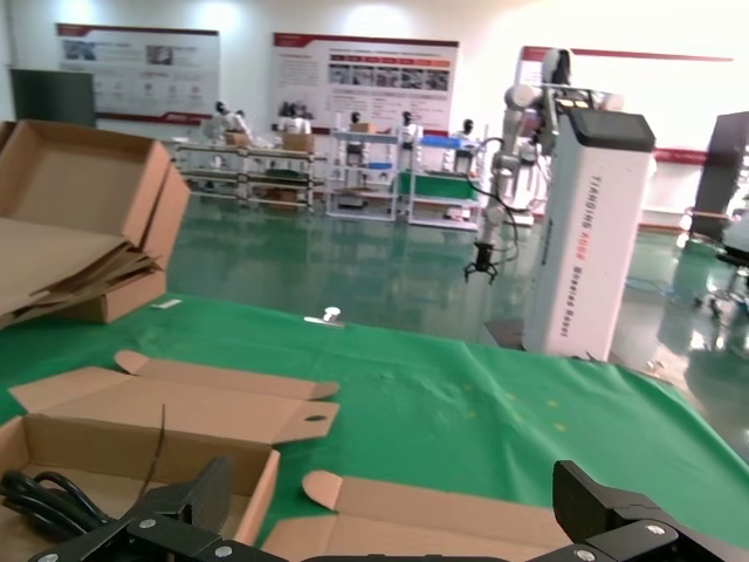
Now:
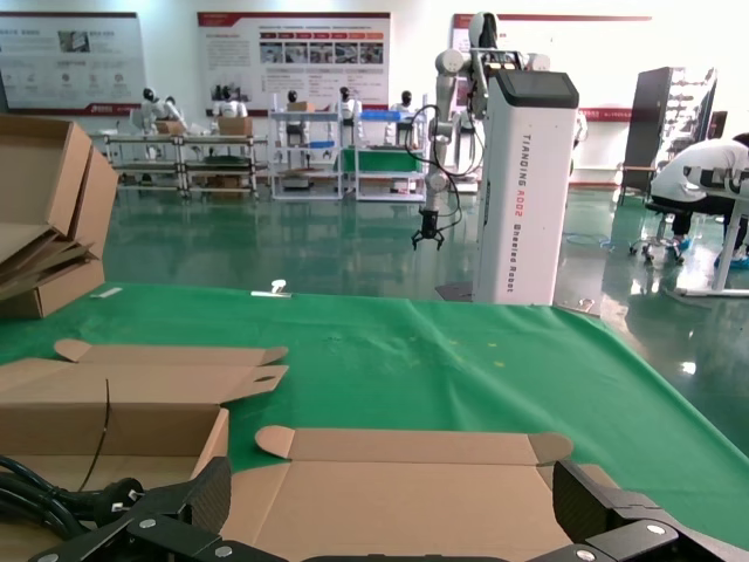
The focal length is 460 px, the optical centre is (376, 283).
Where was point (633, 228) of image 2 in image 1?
[698, 277]
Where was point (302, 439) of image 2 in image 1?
[349, 490]
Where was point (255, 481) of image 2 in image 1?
[301, 533]
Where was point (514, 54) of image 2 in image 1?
[587, 92]
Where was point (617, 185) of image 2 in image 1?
[683, 230]
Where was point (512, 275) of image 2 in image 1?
[567, 319]
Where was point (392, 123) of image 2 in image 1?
[451, 150]
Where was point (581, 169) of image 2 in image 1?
[644, 210]
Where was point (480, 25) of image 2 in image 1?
[554, 61]
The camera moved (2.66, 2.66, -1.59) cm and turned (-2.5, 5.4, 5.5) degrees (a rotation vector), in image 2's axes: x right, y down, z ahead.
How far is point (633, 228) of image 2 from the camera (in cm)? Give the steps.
Same point in image 1: (698, 277)
Lens distortion: small
Corrected for the turn = (698, 277) rotated by (2.5, -5.4, -5.5) degrees = (635, 231)
Disparity in y = 231 − 228 = 3 px, too small to triangulate
Estimated depth ≈ 455.7 cm
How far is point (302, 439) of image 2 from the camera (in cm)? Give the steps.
Same point in image 1: (349, 490)
Lens distortion: small
Corrected for the turn = (349, 490) rotated by (2.5, -5.4, -5.5) degrees = (325, 472)
Disparity in y = 472 − 439 = 33 px
Pixels from centre = 472 − 283 = 189 px
Depth = (focal length × move down − pixels from centre × move ahead) ÷ disparity = (460 × 2.66 − 189 × (-1.59)) ÷ 33 = (1223.6 − (-300.51)) ÷ 33 = 1524.11 ÷ 33 = 46.2 cm
